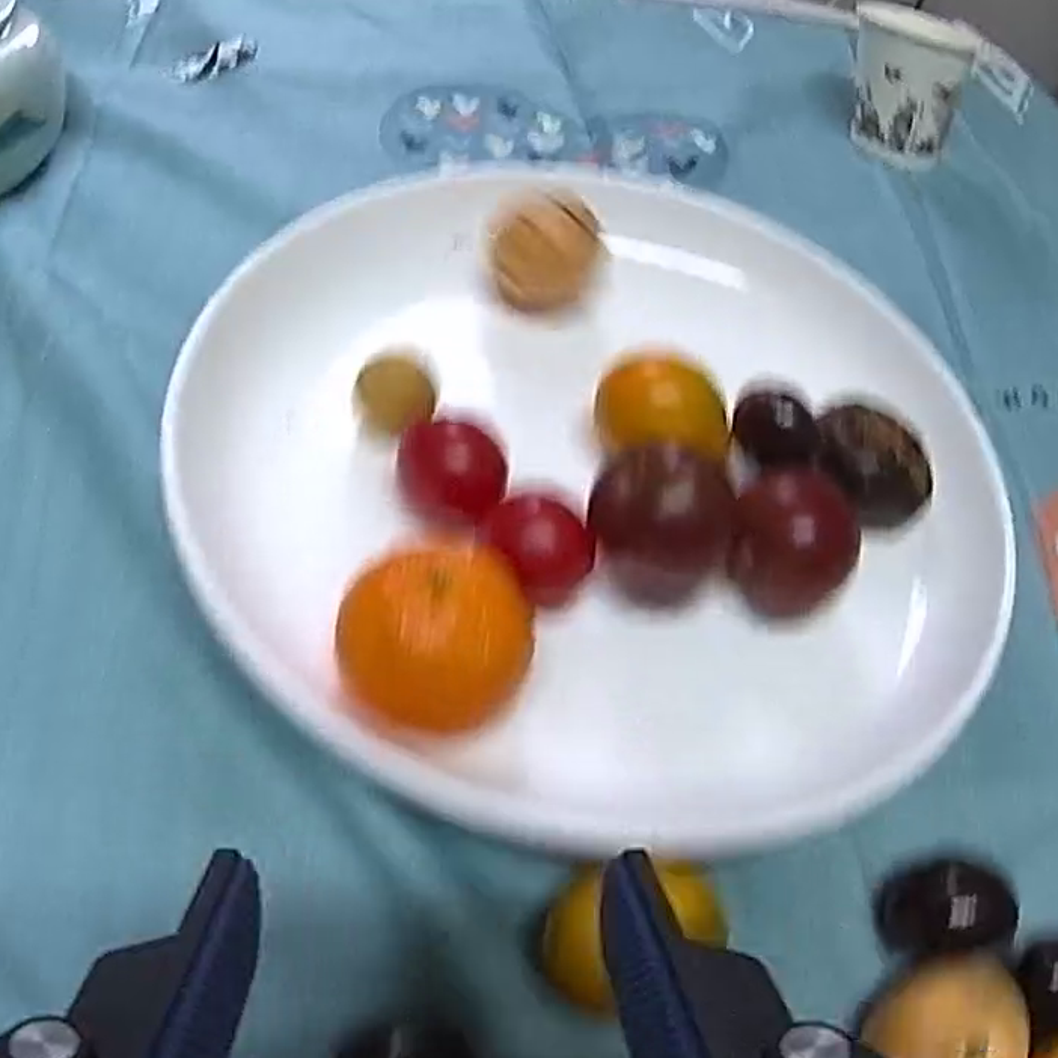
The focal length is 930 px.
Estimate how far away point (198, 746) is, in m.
0.226
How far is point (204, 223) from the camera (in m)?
0.331
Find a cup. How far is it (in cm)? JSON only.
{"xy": [915, 62], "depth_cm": 35.9}
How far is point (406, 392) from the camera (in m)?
0.268
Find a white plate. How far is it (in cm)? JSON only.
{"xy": [706, 728], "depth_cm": 23.4}
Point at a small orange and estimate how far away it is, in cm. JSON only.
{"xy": [437, 626], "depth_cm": 20.2}
